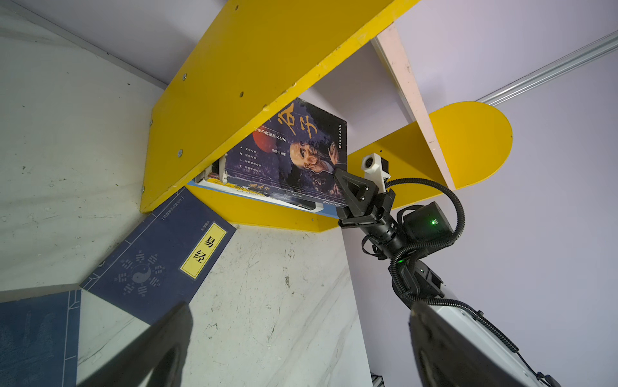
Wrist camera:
If I flick the dark illustrated book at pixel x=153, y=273 sideways toward whichever left-or-right border of the image is closest, does it go right or left?
=> left
Between the dark illustrated book and the image centre, which has the larger pixel x-coordinate, the object or the centre?
=> the centre
In an upside-down mirrored copy of this picture, flipped only top to bottom, which half holds the part of the cover at pixel x=48, y=327: left or right?
=> left
